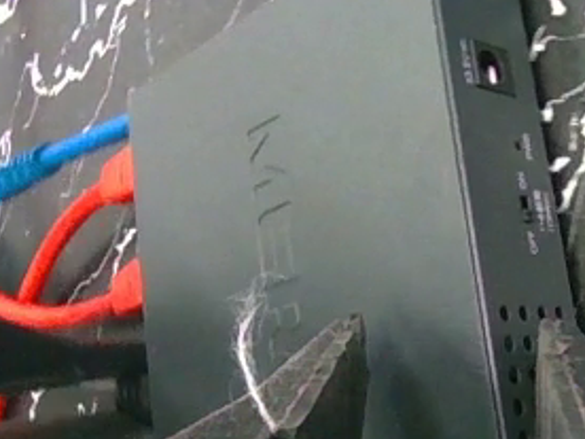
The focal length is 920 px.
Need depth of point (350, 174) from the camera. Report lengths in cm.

approximately 16.7 centimetres

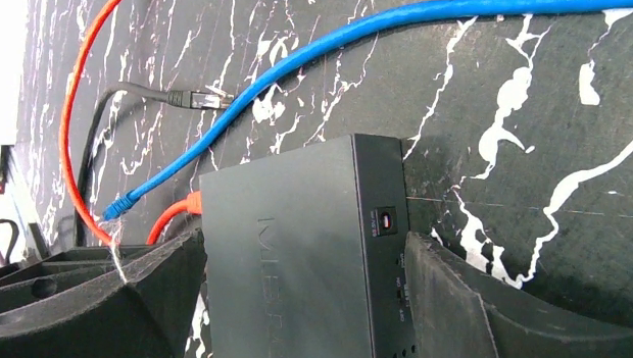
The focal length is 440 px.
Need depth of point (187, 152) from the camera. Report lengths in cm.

approximately 25.8 centimetres

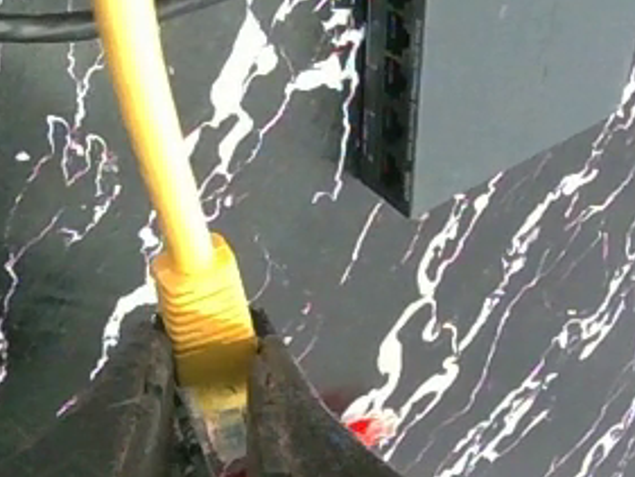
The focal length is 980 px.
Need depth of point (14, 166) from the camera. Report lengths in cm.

approximately 23.3 centimetres

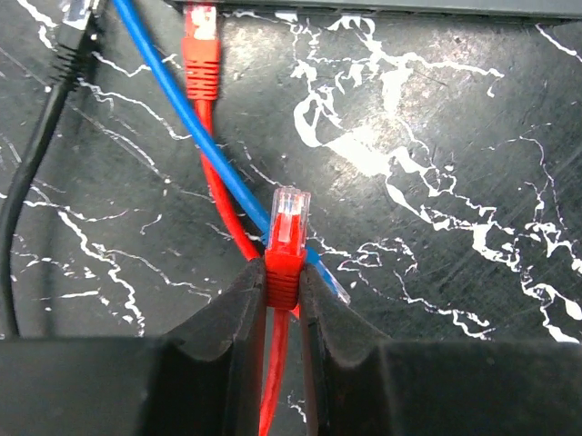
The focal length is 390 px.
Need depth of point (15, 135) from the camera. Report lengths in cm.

approximately 16.5 centimetres

